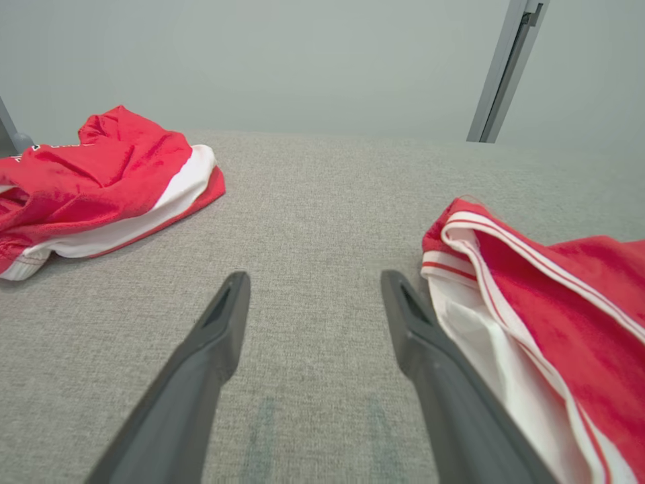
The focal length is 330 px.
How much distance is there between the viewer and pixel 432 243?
184mm

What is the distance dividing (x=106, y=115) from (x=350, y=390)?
305mm

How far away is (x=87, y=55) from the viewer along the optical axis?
1.979ft

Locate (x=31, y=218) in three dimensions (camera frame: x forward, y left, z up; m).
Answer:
(0.182, 0.165, 0.014)

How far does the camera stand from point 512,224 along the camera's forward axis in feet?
0.81

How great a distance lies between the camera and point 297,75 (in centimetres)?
62.2

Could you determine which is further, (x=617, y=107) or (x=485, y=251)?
(x=617, y=107)

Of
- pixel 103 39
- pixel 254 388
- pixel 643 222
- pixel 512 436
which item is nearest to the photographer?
pixel 512 436

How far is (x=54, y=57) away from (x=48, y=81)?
5.3cm

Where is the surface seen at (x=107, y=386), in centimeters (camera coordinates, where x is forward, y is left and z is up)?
(14.8, 10.0, -6.7)

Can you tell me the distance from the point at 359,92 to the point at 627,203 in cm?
47.9

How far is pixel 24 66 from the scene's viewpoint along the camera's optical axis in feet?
2.02

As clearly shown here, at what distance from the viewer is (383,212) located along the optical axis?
0.25 m

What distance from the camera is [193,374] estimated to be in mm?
69

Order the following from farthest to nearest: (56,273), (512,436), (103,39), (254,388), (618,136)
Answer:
(618,136), (103,39), (56,273), (254,388), (512,436)

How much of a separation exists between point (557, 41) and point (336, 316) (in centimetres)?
70.1

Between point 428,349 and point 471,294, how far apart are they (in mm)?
108

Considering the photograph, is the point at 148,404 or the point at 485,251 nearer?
the point at 148,404

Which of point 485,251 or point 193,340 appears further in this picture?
point 485,251

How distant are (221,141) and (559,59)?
63.1 cm

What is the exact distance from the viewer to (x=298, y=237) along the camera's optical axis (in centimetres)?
22.8

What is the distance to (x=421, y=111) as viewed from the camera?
2.160ft

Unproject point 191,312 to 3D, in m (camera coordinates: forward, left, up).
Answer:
(0.178, 0.071, -0.039)
